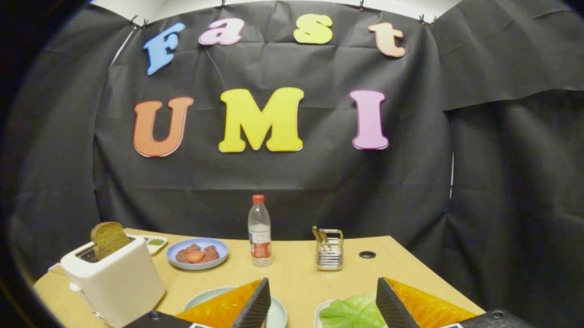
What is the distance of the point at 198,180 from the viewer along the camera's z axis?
89.1 centimetres

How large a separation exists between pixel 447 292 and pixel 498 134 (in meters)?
0.698

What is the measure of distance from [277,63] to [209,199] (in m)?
0.752

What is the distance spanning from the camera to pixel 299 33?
3.011 feet

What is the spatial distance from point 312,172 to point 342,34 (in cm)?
82.5

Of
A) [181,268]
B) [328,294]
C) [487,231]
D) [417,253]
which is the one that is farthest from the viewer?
[417,253]

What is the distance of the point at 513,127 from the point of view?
0.477 meters

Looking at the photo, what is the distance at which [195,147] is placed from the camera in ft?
2.950

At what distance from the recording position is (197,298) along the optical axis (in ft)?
1.109

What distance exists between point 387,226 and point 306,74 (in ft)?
2.923

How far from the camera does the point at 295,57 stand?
92.6 centimetres

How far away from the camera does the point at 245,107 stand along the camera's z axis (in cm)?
91.6

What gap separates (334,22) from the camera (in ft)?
3.027

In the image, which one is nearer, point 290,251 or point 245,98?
point 290,251

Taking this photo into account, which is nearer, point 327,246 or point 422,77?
point 327,246

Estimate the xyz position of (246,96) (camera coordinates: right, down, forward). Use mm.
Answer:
(-208, -341, 916)

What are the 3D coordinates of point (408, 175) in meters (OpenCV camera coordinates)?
(0.524, 0.053, 0.904)
